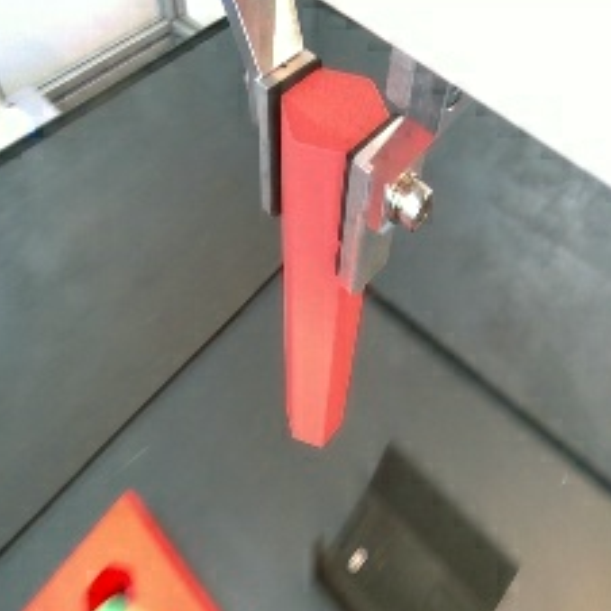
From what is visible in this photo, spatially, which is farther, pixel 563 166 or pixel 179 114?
pixel 179 114

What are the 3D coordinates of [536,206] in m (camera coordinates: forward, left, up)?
(0.415, -0.224, 0.072)

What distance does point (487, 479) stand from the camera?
39.1 cm

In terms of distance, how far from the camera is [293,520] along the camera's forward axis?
0.373 meters

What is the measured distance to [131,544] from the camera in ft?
1.037

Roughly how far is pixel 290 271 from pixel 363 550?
262mm

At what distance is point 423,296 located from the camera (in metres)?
0.463

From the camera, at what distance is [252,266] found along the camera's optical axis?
49.4 cm

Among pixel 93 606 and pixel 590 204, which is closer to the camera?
pixel 93 606

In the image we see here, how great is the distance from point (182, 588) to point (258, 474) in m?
0.109

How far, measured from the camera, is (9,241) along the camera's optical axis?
1.190 ft

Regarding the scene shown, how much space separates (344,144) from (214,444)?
0.334m

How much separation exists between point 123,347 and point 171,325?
51 millimetres

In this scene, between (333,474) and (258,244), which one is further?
(258,244)

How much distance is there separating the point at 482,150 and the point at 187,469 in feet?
1.245

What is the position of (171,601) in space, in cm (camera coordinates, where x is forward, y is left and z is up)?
(29.7, 9.6, -16.0)

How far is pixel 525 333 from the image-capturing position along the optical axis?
0.415 m

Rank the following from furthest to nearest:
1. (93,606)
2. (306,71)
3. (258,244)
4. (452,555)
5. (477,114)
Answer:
(258,244)
(477,114)
(452,555)
(93,606)
(306,71)

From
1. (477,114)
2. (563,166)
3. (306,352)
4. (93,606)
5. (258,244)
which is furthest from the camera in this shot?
(258,244)

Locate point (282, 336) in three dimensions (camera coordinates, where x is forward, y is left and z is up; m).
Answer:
(0.472, 0.026, -0.026)

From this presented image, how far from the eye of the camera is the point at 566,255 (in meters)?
0.401

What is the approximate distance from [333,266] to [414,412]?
1.016 feet

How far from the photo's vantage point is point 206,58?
0.464 metres
